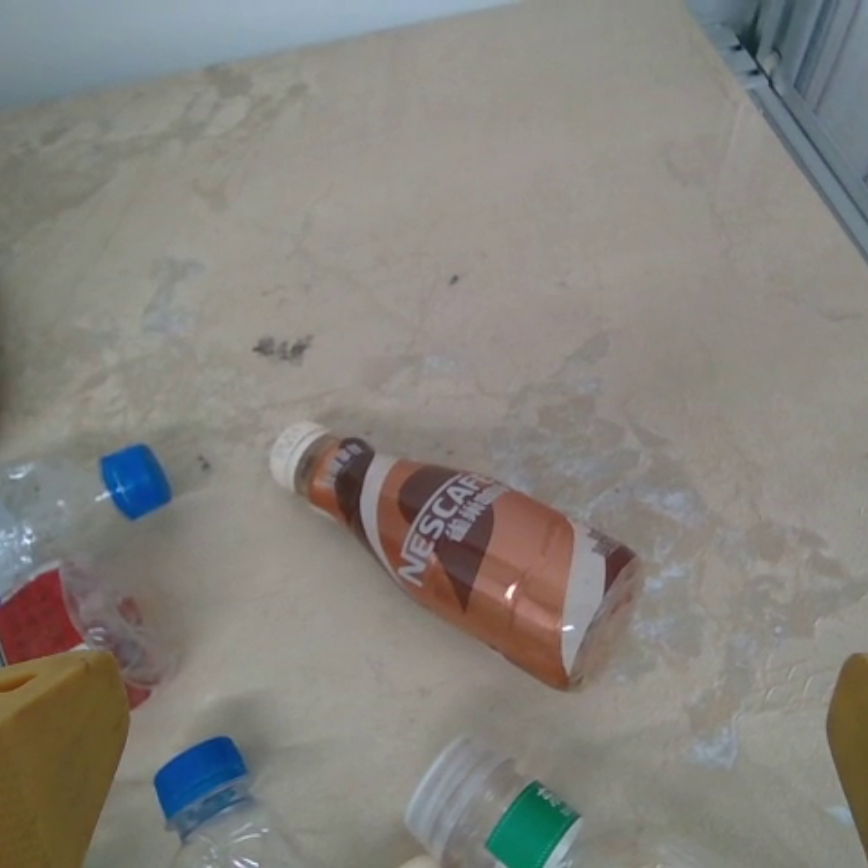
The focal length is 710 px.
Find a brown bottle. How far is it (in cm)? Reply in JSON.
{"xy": [467, 552], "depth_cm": 25.4}
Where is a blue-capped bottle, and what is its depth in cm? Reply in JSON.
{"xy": [6, 525], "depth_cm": 28.1}
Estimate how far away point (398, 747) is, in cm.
27.9
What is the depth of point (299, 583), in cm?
31.4
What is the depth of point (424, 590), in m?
0.266
